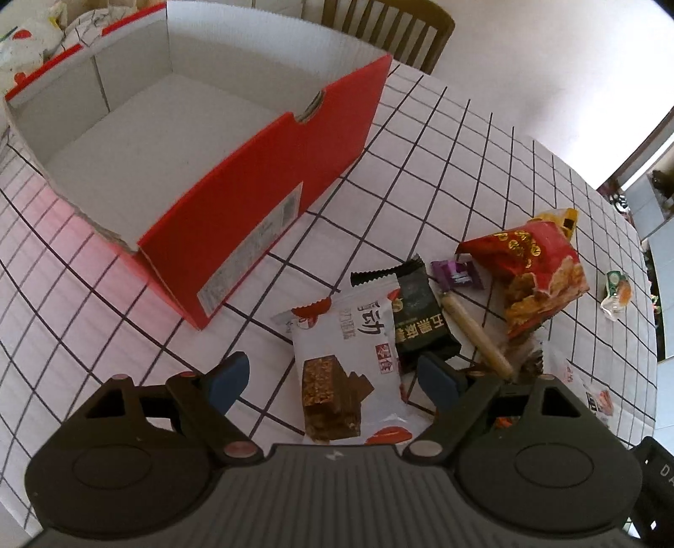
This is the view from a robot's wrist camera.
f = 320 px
Operator: Next, the distance between the spot at (353, 243) and the beige stick at pixel (476, 332).
Robot: Approx. 11.0 cm.
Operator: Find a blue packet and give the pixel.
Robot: Not visible.
Operator: Depth-wise, which is further back, the spot at (533, 402) or the purple candy?
Robot: The purple candy.
Operator: Is a red chip bag visible? Return a boolean.
Robot: True
Operator: Locate a white chocolate-wafer packet and estimate the distance from the camera (centimetres).
Robot: (349, 358), 15.6 cm
